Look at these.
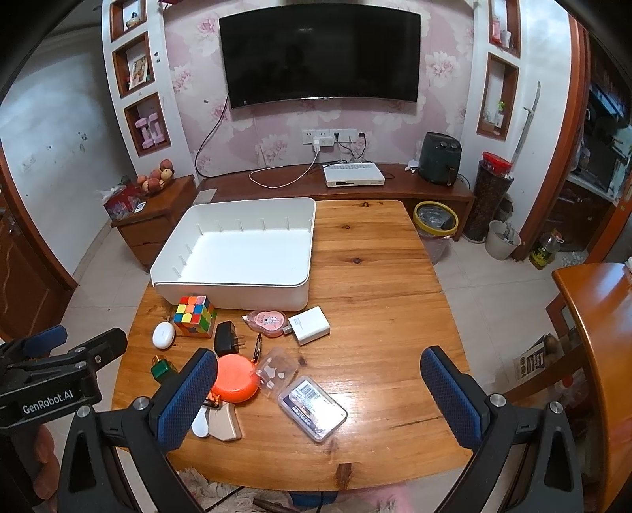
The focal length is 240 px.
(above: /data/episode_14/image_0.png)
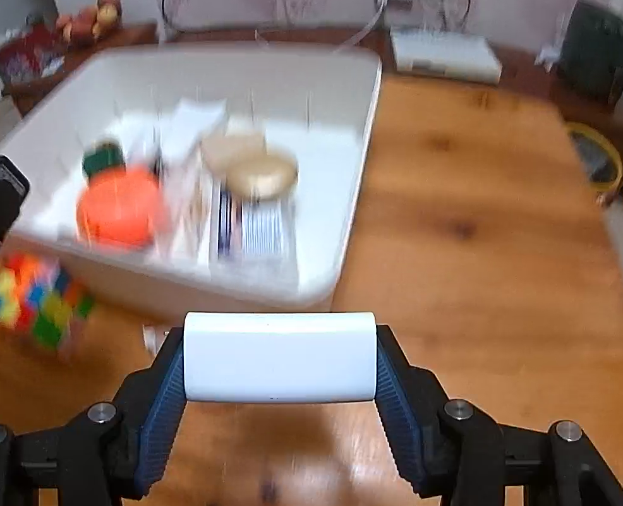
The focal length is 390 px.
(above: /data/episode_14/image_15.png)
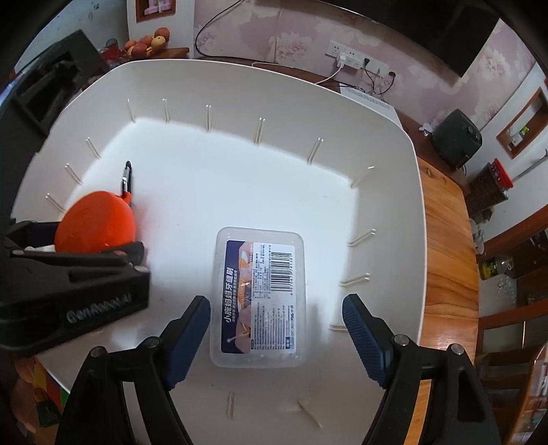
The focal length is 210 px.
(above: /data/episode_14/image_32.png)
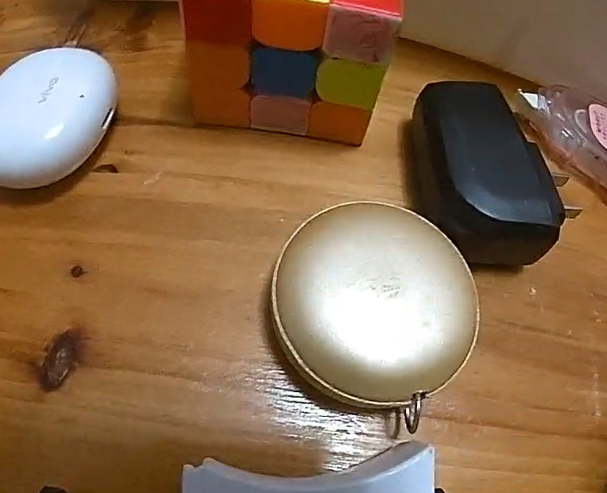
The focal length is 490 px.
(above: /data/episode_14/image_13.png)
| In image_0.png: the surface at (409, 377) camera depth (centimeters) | 34.0 |
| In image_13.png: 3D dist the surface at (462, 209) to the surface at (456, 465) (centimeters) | 6.8 |
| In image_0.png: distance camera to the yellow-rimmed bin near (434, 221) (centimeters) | 122.0 |
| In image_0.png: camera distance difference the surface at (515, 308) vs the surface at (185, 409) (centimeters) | 103.6 |
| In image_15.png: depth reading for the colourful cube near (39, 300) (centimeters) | 20.7 |
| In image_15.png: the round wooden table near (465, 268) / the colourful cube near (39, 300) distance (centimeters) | 30.1 |
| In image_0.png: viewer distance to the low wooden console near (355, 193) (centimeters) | 120.2 |
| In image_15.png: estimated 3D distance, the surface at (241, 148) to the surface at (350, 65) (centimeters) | 12.1 |
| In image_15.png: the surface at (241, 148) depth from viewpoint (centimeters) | 32.7 |
